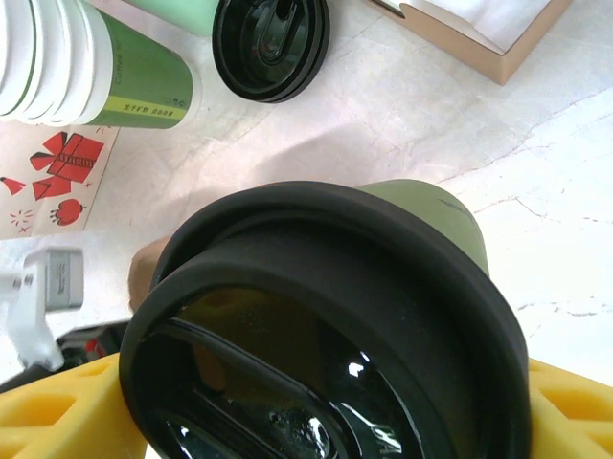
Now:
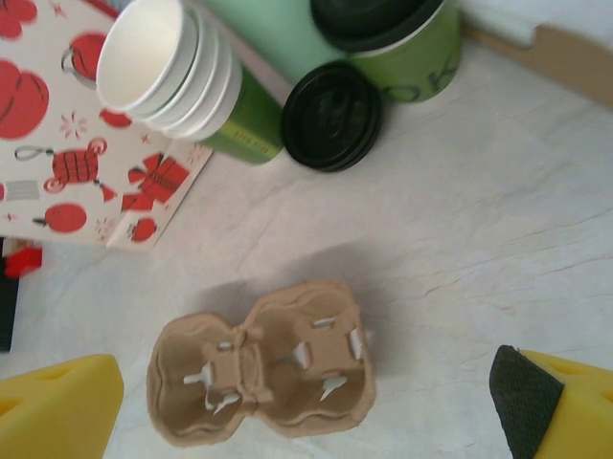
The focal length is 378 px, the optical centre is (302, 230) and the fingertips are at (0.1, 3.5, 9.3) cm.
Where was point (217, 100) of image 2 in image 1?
[88, 77]
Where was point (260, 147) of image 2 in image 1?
[162, 112]
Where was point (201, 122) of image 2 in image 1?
[79, 106]
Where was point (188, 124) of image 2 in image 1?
[64, 112]
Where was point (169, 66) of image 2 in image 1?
[5, 61]
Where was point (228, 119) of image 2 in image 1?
[109, 94]
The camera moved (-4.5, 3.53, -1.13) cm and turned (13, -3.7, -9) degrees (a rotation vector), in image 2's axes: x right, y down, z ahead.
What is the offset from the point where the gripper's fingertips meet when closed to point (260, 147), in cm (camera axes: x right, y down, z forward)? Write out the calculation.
In image 1: (162, 112)
Lens distortion: small
With the camera's turn undone = (162, 112) rotated by (-13, 3.7, 9) degrees = (207, 185)
Shift in x = 207 - 260 = -53 px
Pixels from centre = 207 - 302 = -95 px
Depth = (focal length * move right - pixels from centre * move ahead) / shift = (378 * (-4.5) - (-95) * (-1.13)) / (-53) = (-1701 - 107.35) / (-53) = -1808.35 / (-53) = 34.1 cm
Right of the camera = (x - centre x) * depth / focal length = (260 - 302) * 34.1 / 378 = -3.8 cm
Down from the camera = (y - centre y) * depth / focal length = (147 - 230) * 34.1 / 378 = -7.5 cm
Offset = (right, down, depth) - fingertips = (-3.8, -7.5, 34.1) - (0.1, 3.5, 9.3) = (-3.9, -11.0, 24.8) cm
Between the fingers? no
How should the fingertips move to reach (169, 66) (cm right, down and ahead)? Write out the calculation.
In image 1: (5, 61)
Lens distortion: small
With the camera's turn undone = (5, 61) rotated by (-13, 3.7, 9) degrees = (83, 124)
Shift in x = 83 - 169 = -86 px
Pixels from centre = 83 - 302 = -219 px
Depth = (focal length * move right - pixels from centre * move ahead) / shift = (378 * (-4.5) - (-219) * (-1.13)) / (-86) = (-1701 - 247.47) / (-86) = -1948.47 / (-86) = 22.7 cm
Right of the camera ~ -8.1 cm
Down from the camera ~ -10.0 cm
Offset = (right, down, depth) - fingertips = (-8.1, -10.0, 22.7) - (0.1, 3.5, 9.3) = (-8.2, -13.5, 13.4) cm
Between the fingers? no
